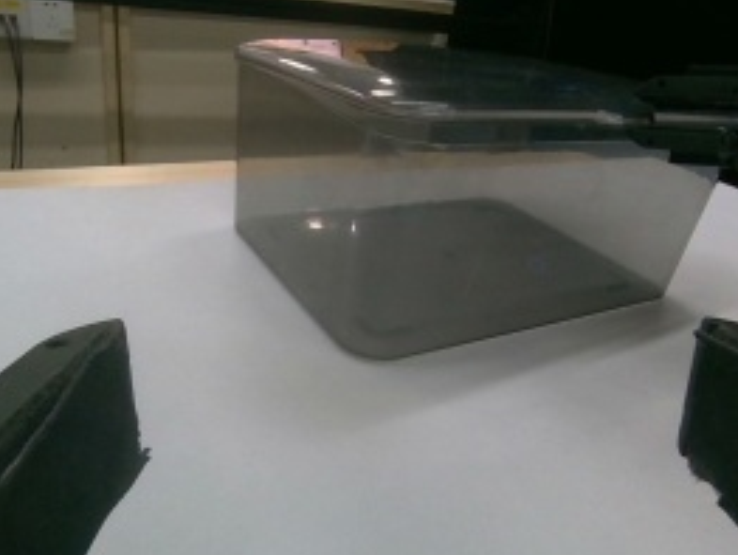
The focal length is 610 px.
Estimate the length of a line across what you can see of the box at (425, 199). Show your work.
Physical size ≈ 25.2 cm
Opposite edges: (238, 196), (703, 204)
Size in pixels = √((703 − 238)² + (204 − 196)²) = 465 px
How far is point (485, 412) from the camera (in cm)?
25.0
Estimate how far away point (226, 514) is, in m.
0.190
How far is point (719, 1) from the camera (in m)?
1.205
